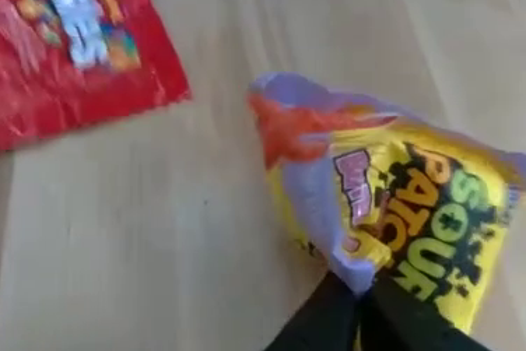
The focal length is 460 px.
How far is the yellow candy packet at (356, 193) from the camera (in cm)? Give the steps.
True span ≈ 6.0 cm
Edges: (263, 159), (501, 246)
Apparent span = √((501 - 263)² + (246 - 159)²) = 253 px
Distance from the camera = focal length × true span / apparent span = 460 × 6.0 / 253 = 10.9 cm
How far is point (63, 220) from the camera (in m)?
0.12
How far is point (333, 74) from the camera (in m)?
0.16
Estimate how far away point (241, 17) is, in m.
0.16
